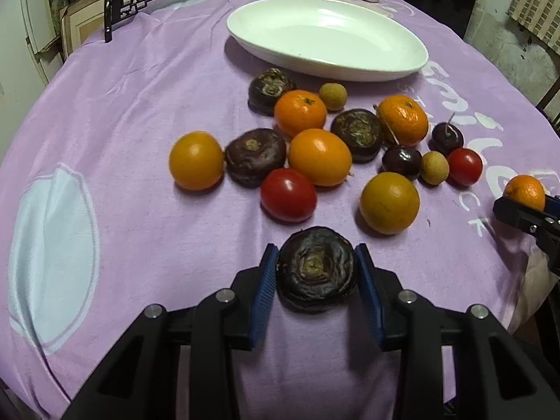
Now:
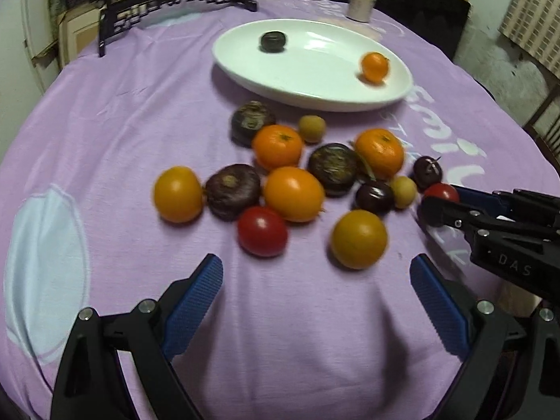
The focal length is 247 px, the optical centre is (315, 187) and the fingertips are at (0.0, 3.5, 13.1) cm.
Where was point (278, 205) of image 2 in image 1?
[305, 167]
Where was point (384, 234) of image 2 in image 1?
[416, 196]
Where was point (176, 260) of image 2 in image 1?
[193, 230]
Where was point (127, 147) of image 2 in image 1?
[139, 120]
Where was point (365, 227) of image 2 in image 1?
[397, 188]
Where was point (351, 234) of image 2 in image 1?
[383, 195]
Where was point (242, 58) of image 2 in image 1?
[257, 31]
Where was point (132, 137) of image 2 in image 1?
[144, 110]
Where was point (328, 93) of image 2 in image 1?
[347, 64]
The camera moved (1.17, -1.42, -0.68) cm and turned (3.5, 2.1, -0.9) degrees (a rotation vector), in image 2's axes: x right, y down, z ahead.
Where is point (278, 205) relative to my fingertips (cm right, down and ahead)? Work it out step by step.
In image 1: (305, 167)
Lens distortion: small
Corrected for the turn = (305, 167) rotated by (-3.5, -2.1, 0.9) degrees = (296, 182)
Disparity in y = 182 - 205 = -23 px
Pixels from centre = 182 - 187 = -5 px
Depth = (focal length · move down - pixels from centre · move ahead) / disparity = (247 · (-1.42) - (-5) · (-0.68)) / (-23) = (-350.74 - 3.4) / (-23) = -354.14 / (-23) = 15.4 cm
Right of the camera = (x - centre x) · depth / focal length = (278 - 315) · 15.4 / 247 = -2.3 cm
Down from the camera = (y - centre y) · depth / focal length = (205 - 187) · 15.4 / 247 = 1.1 cm
From the fingertips = (right, down, depth) - fingertips = (-2.3, 1.1, 15.4) - (0.0, 3.5, 13.1) = (-2.3, -2.4, 2.3) cm
Would closing now pinch that exact spot? no
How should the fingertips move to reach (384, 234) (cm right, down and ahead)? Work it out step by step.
In image 1: (416, 196)
Lens distortion: too large to triangulate
Estimated depth ≈ 14.5 cm
Right of the camera ≈ 4.2 cm
Down from the camera ≈ 2.9 cm
From the fingertips = (right, down, depth) - fingertips = (4.2, 2.9, 14.5) - (0.0, 3.5, 13.1) = (4.2, -0.6, 1.4) cm
Would closing now pinch that exact spot? no
